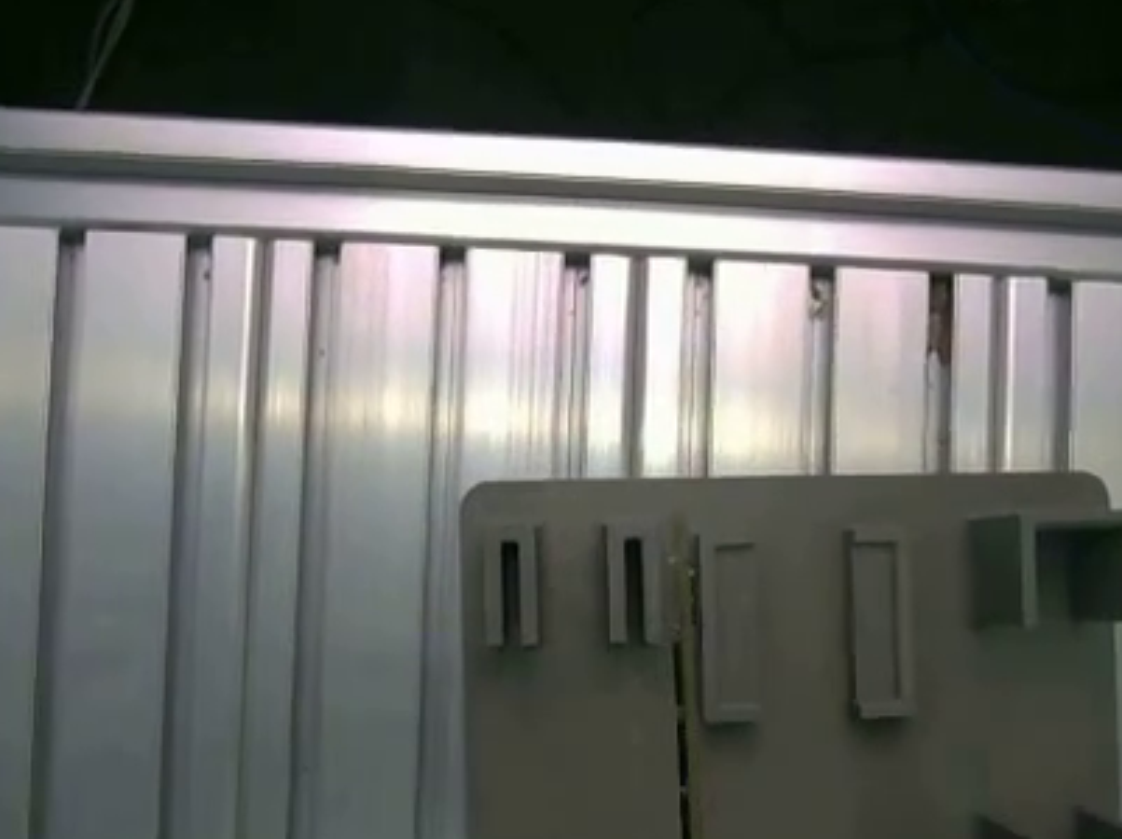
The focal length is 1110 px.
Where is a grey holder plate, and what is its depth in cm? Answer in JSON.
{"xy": [907, 658], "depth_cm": 33.6}
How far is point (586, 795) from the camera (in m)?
0.341
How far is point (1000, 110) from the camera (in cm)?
118.3
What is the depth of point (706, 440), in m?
0.356
